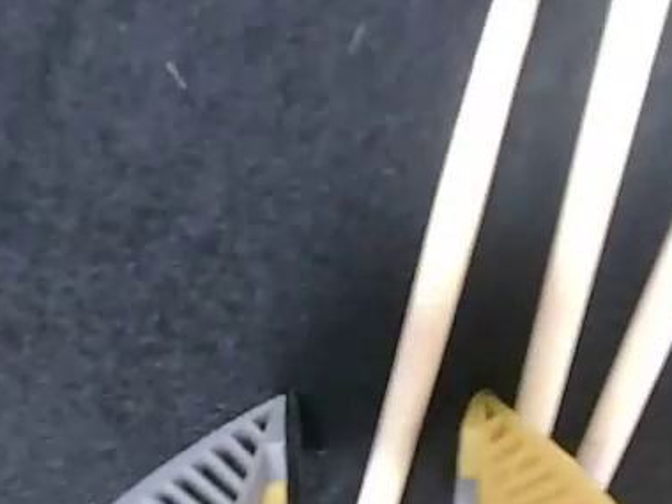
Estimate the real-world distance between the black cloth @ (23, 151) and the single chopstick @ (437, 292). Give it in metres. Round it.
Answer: 0.06
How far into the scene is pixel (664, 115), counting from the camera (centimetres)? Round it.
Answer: 10
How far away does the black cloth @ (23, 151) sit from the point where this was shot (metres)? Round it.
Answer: 0.10
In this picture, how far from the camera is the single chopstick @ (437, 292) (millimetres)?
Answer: 108
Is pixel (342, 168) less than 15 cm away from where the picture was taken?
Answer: Yes
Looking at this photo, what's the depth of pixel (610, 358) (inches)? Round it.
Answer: 4
